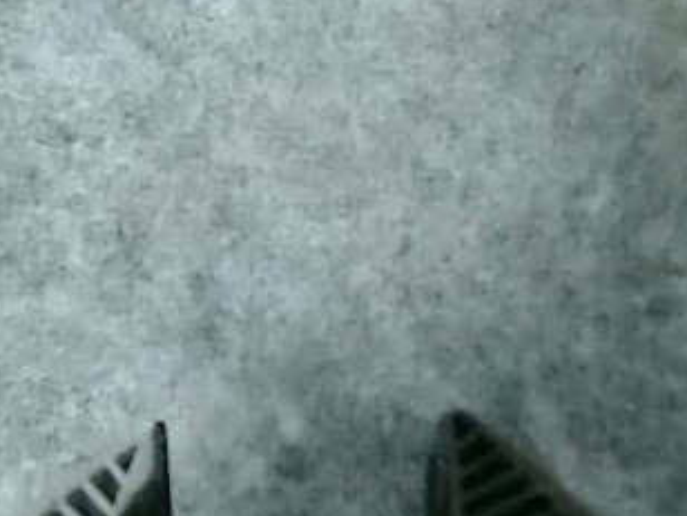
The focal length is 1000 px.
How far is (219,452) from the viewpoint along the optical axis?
152mm

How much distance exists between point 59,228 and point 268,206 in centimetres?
3.5

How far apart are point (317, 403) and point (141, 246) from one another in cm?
3.8

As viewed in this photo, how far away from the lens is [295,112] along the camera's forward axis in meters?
0.162

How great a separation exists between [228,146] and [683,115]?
69 millimetres

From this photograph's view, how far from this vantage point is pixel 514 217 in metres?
0.156

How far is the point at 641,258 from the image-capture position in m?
0.152

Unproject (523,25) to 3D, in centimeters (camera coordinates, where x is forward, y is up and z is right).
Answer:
(15.9, 3.6, 2.7)

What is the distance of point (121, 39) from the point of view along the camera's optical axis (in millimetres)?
170

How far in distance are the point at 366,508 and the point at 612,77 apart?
0.244 ft

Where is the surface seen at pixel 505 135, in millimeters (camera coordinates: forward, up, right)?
(159, 19, 25)

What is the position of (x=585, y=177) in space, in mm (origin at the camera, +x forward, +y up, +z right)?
(154, 12, 36)

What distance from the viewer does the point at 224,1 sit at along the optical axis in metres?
0.170

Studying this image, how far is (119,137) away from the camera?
0.166 metres

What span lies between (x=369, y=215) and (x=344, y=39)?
0.029m

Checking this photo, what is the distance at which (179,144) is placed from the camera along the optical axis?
16.5 cm

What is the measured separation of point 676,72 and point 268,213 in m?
0.064

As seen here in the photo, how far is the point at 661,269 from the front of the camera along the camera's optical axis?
0.151 m
